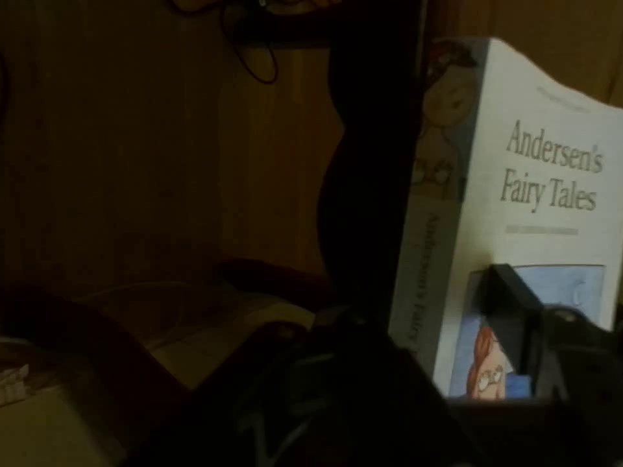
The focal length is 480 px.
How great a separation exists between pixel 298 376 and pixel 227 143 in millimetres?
664

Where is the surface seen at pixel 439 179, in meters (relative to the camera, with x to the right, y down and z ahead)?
(0.040, -0.017, 0.147)

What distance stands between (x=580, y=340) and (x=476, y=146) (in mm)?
63

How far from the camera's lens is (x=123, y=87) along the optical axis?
0.61 metres

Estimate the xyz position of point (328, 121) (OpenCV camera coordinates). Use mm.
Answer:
(33, -211, 902)

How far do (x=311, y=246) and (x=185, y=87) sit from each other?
1.257ft

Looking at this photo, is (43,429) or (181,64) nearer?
(43,429)

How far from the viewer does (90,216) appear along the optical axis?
61.4 centimetres

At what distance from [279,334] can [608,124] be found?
0.581ft

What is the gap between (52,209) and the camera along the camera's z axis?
58.2 centimetres

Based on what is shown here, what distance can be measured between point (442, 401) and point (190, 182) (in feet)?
2.17

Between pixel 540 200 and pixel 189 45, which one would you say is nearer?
pixel 540 200

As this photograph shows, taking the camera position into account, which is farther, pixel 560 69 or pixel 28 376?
pixel 28 376

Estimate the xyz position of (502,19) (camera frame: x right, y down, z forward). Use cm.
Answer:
(7.8, -8.8, 18.9)

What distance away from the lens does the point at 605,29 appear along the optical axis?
0.32 meters

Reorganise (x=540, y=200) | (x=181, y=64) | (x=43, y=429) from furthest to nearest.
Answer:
1. (x=181, y=64)
2. (x=43, y=429)
3. (x=540, y=200)

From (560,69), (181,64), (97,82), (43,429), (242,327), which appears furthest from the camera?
(242,327)

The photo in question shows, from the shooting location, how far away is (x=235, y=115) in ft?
2.44

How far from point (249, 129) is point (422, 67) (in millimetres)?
628

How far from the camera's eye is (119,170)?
2.070 feet

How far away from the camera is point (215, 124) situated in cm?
72.1

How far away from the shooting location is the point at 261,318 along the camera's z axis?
31.56 inches

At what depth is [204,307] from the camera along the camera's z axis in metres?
0.77
